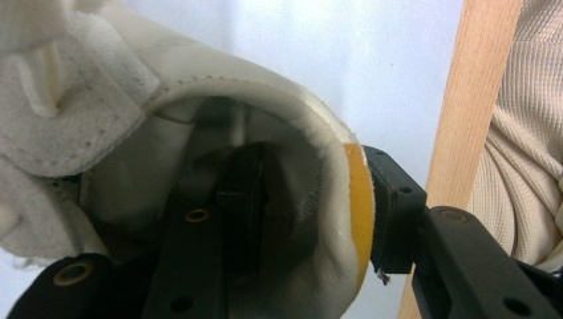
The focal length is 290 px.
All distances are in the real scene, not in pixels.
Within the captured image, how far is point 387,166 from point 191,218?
2.30 inches

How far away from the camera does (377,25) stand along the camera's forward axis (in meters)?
0.109

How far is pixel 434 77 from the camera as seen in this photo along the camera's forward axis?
11.7 cm

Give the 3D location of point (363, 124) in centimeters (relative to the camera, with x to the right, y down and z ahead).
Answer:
(3.4, -1.5, 12.0)

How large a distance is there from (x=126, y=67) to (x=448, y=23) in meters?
0.118

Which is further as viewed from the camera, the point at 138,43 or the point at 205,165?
the point at 205,165

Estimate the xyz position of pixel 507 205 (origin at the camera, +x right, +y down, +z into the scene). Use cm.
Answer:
(16.6, 3.3, 21.0)

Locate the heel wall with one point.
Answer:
(332,219)

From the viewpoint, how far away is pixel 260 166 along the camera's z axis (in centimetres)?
8.7

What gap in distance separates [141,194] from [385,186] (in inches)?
2.53

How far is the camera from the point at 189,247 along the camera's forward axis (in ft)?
0.201

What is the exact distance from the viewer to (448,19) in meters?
0.111

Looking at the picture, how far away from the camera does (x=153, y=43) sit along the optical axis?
5.2 cm

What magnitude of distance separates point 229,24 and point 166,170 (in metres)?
0.059

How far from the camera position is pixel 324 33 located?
108 mm

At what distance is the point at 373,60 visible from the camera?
4.44 inches

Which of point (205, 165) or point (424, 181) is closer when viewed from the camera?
point (205, 165)
